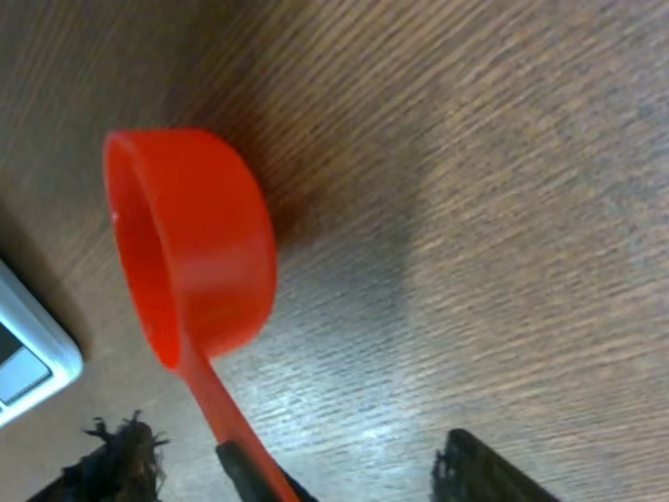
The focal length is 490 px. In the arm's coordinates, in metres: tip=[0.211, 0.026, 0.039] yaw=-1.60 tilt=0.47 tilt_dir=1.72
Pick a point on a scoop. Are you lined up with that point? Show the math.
Scoop: pixel (191, 218)
Where the gripper would land: (386, 318)
Error right in the image: about -0.033 m
Error up in the image: about 0.037 m
Image right, in the arm's axes = (cos(yaw), sin(yaw)) = (cos(-1.60), sin(-1.60)) = (-0.029, -1.000)
Image up, in the arm's axes = (-sin(yaw), cos(yaw)) = (1.000, -0.029)
Move = error right * image right + error up * image up = -0.033 * (-0.029, -1.000) + 0.037 * (1.000, -0.029) = (0.038, 0.032) m
Target = tip + move = (0.211, 0.026) + (0.038, 0.032) = (0.249, 0.058) m
Length of the move = sqrt(0.038^2 + 0.032^2) = 0.050 m
Lined up (within 0.02 m)? 0.050 >= 0.02, so no
